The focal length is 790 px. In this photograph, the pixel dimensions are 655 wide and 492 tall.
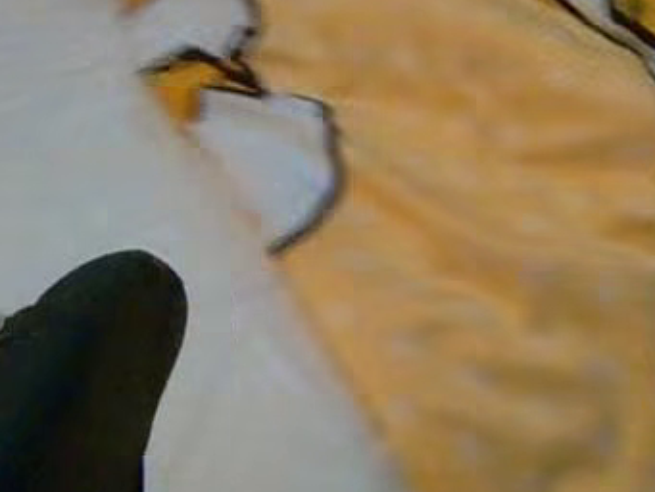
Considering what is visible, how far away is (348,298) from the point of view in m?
0.317

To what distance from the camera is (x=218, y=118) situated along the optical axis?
39.6 cm

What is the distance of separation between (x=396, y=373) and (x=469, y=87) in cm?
13.8

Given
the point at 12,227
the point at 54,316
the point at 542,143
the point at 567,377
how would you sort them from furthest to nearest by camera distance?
the point at 12,227 → the point at 542,143 → the point at 567,377 → the point at 54,316

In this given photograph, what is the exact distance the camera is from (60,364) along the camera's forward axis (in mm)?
71

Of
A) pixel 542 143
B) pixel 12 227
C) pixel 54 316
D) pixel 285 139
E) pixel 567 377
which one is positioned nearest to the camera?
pixel 54 316

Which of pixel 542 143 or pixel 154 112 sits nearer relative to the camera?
pixel 542 143

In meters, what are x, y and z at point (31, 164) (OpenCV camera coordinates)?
(-0.169, -0.046, 0.454)

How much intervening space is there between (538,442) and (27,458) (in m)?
0.240

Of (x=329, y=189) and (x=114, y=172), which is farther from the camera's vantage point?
(x=114, y=172)

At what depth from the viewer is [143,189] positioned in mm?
409

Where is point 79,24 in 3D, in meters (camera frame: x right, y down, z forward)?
(-0.178, -0.158, 0.568)

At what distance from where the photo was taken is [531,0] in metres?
0.385

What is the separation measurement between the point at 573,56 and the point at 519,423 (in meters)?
0.171

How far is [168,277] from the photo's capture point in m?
0.098

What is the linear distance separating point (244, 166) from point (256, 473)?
0.148 meters

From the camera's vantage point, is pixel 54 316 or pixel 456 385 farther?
pixel 456 385

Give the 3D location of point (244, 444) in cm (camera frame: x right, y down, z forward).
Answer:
(-3.1, 7.4, 29.4)

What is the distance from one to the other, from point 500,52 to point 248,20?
14.4 centimetres

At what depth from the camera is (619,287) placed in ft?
0.943

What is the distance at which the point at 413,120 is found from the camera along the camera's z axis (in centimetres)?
35.4

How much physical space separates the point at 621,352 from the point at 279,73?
21.7 centimetres

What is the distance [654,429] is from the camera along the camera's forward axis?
0.905 ft
